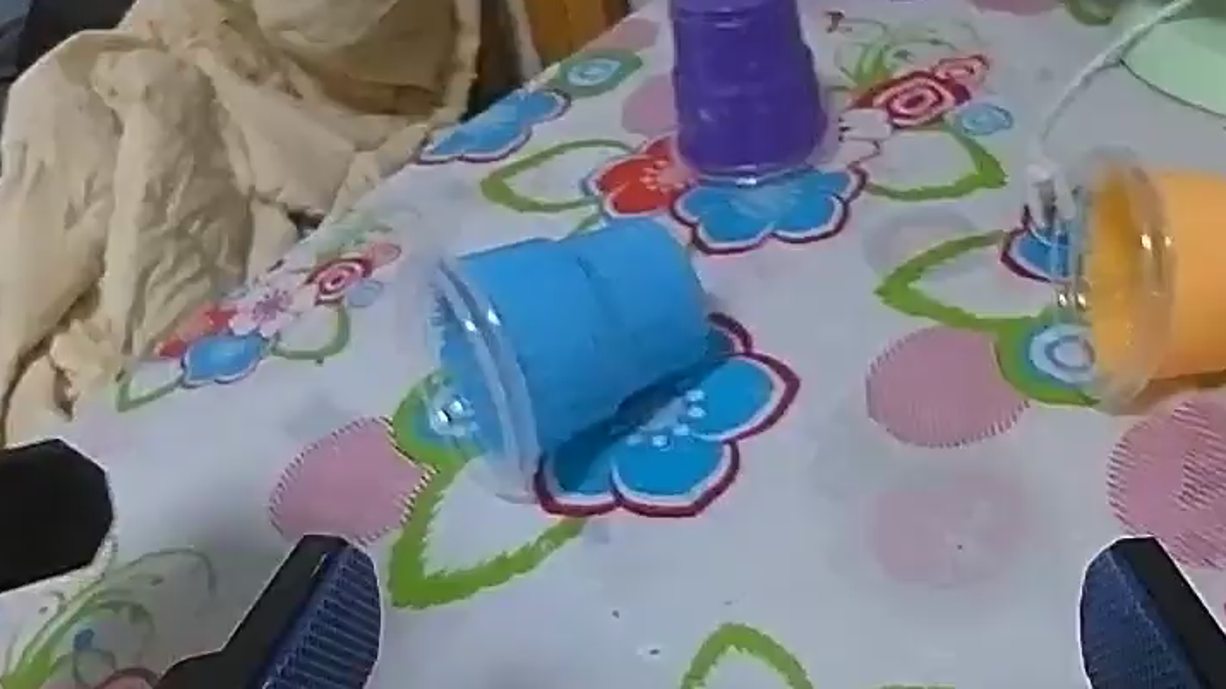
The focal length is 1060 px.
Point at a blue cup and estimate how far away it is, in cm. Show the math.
Pixel: (549, 331)
Edge pixels: (544, 238), (588, 432)
Size in the image = √((588 − 544)² + (432 − 238)²) = 199 px
Real size ≈ 5.9 cm
Distance = focal length × real size ÷ size in the image = 1060 × 5.9 ÷ 199 = 31.4 cm
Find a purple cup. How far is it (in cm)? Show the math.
Pixel: (750, 108)
Edge pixels: (672, 74), (812, 64)
Size in the image = √((812 − 672)² + (74 − 64)²) = 140 px
Real size ≈ 5.8 cm
Distance = focal length × real size ÷ size in the image = 1060 × 5.8 ÷ 140 = 43.9 cm
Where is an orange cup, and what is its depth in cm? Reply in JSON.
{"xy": [1187, 269], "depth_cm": 27.6}
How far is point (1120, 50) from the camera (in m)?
0.48
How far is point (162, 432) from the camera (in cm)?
36.5
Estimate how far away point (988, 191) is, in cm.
42.0
